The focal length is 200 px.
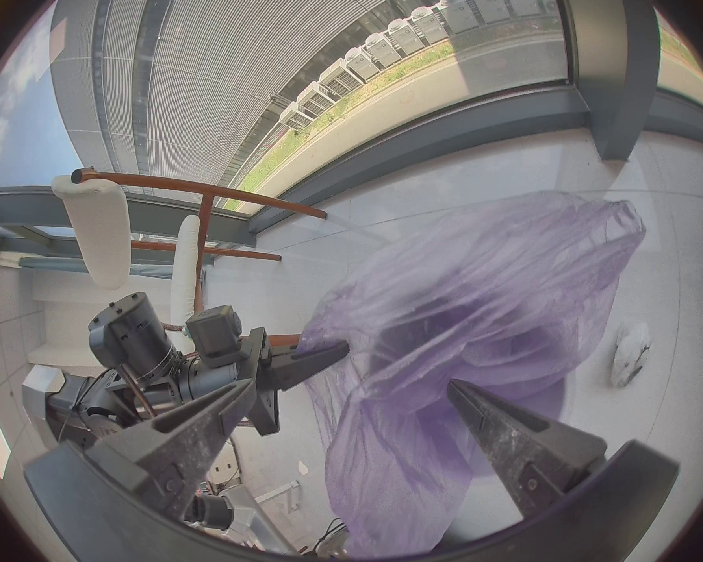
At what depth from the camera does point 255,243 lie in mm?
1095

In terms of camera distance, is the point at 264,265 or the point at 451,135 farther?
the point at 264,265

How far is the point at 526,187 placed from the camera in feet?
0.977

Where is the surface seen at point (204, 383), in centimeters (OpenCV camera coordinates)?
(-12.8, 8.8, 14.0)

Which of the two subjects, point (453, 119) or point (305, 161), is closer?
point (453, 119)

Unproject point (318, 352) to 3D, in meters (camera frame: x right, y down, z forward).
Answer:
(-0.029, 0.064, 0.174)

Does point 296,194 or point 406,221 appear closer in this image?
point 406,221

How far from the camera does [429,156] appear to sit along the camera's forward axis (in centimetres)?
42.2

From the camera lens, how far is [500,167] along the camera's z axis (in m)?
0.328

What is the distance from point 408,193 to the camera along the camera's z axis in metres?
0.475

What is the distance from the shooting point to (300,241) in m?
0.785

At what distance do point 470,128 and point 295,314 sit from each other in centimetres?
79.8

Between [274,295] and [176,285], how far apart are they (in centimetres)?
63.1

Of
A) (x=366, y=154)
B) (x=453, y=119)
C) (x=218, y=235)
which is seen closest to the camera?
(x=453, y=119)

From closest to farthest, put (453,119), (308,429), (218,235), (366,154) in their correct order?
(453,119), (366,154), (308,429), (218,235)

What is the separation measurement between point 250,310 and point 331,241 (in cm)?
77.5

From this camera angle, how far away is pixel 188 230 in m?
0.344

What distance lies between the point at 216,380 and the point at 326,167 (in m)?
0.665

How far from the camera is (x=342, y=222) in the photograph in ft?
2.075

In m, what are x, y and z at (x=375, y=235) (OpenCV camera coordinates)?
(0.065, -0.124, 0.542)

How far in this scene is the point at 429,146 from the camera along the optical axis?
0.395 m

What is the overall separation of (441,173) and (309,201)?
469 mm

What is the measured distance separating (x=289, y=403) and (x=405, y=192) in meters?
0.933
